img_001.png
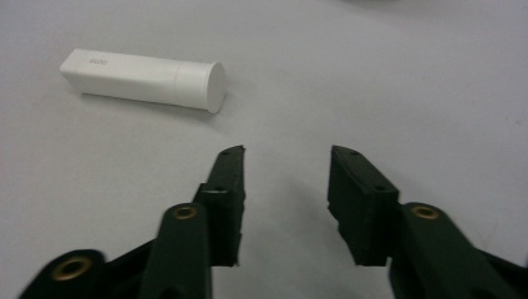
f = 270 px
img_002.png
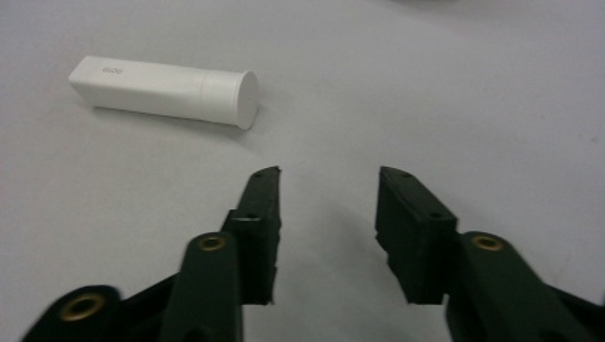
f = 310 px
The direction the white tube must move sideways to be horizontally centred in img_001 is right.
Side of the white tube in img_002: left.
